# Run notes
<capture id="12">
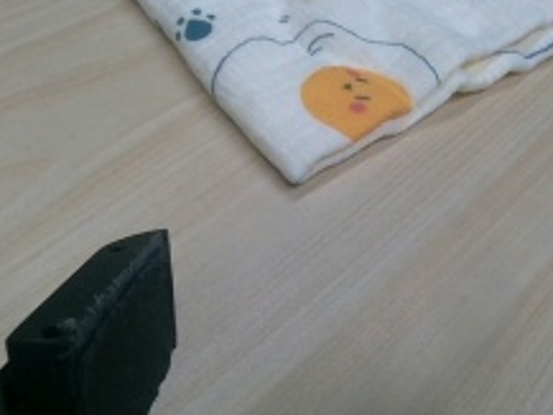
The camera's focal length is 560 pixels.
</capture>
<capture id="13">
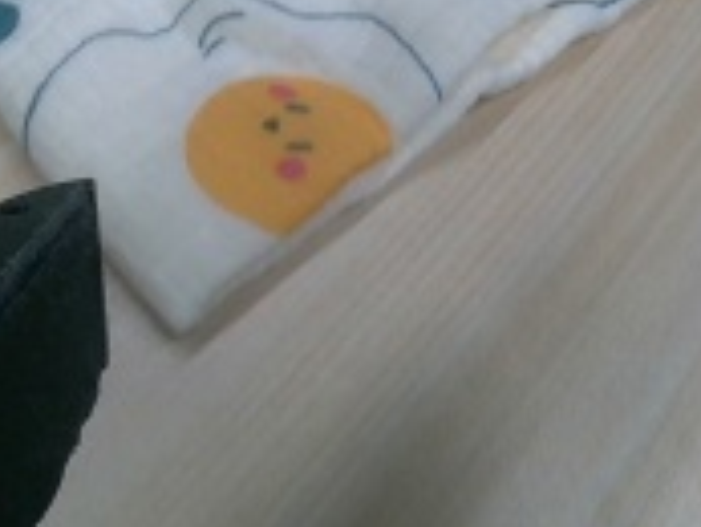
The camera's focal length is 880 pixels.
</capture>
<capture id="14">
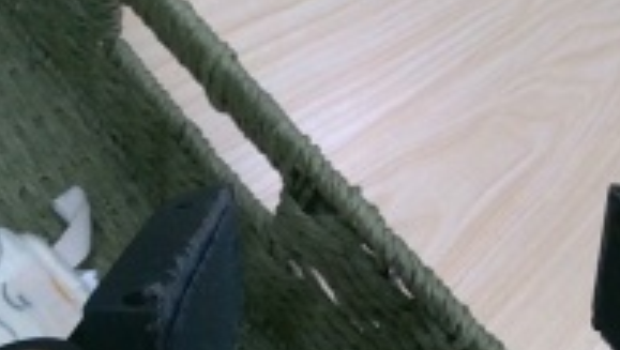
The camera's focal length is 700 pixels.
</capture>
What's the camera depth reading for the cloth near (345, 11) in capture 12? Approx. 20.6 centimetres
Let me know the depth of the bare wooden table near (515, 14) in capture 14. Approx. 40.0 centimetres
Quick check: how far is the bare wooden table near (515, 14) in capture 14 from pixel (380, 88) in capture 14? Approx. 11.3 centimetres
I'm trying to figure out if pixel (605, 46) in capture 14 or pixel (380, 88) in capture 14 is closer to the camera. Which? Pixel (380, 88) in capture 14
